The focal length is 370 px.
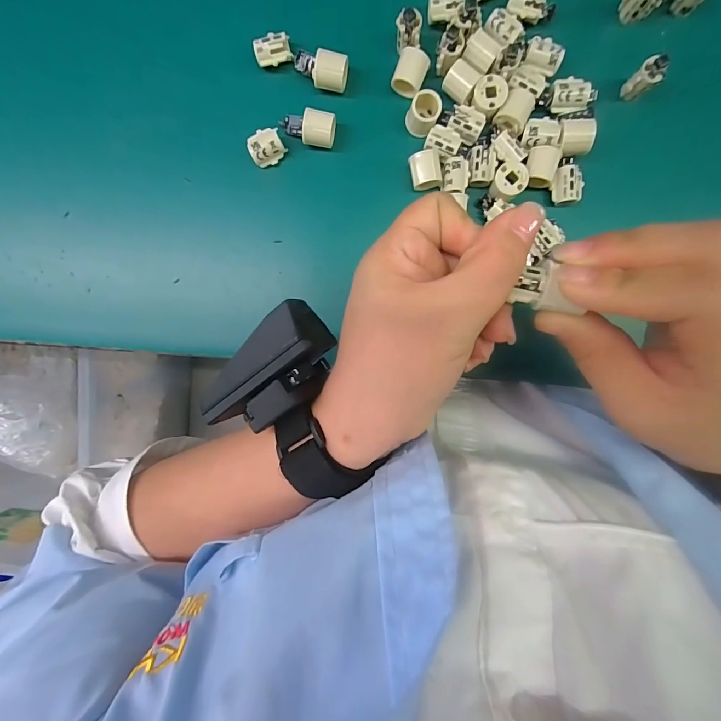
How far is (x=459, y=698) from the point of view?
4.60 inches

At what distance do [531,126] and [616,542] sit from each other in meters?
0.234

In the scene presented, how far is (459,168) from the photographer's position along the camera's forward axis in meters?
0.235

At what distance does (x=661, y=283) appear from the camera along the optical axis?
0.120 m

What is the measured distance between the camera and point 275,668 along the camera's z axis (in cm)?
11.5

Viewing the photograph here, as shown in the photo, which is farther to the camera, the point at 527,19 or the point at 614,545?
the point at 527,19

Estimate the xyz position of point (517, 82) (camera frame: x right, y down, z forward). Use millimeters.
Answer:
(97, -173, 230)

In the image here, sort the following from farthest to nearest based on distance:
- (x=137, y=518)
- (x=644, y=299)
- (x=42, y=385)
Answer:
(x=42, y=385)
(x=137, y=518)
(x=644, y=299)

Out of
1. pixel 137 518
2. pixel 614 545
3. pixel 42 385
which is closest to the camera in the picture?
pixel 614 545

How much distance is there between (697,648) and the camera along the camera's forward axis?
4.84 inches

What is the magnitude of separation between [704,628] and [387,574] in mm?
109

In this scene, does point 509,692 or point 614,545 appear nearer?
point 509,692

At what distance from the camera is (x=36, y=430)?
70.2cm

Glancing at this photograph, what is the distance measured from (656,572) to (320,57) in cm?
31.3

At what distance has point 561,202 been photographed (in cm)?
23.9

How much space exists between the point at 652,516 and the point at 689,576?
0.089ft

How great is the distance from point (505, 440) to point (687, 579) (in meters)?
0.118

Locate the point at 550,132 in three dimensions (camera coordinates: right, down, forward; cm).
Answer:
(11.8, -14.1, 22.9)

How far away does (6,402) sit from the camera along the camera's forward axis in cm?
69.3

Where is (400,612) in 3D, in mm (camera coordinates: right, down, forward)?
(14, 85, 125)

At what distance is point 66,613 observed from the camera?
0.527 feet

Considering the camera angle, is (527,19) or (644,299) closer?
(644,299)

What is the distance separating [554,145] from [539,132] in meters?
0.013
